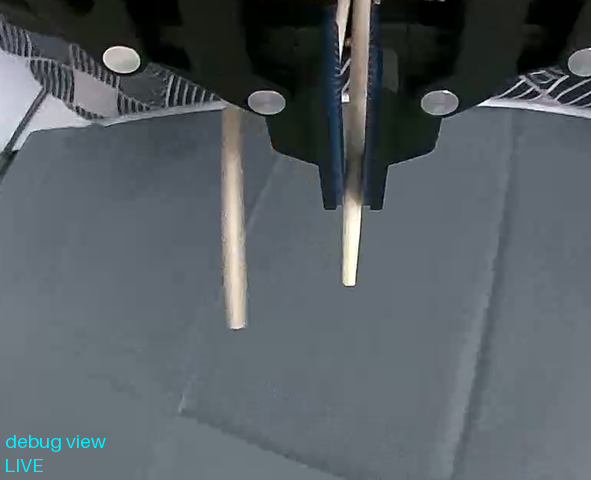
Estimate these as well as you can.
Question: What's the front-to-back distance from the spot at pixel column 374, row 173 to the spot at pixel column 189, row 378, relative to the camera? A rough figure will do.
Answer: about 24 centimetres

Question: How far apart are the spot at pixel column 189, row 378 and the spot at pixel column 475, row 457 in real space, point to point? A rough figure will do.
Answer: about 22 centimetres

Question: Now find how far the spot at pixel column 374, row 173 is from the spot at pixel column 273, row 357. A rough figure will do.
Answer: about 24 centimetres

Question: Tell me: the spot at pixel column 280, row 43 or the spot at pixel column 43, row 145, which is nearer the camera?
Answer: the spot at pixel column 280, row 43

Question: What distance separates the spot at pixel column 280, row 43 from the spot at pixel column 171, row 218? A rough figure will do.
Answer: about 39 centimetres

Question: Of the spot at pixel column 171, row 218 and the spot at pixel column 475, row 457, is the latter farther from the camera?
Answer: no

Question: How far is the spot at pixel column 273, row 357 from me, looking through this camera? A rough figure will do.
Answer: about 32 centimetres

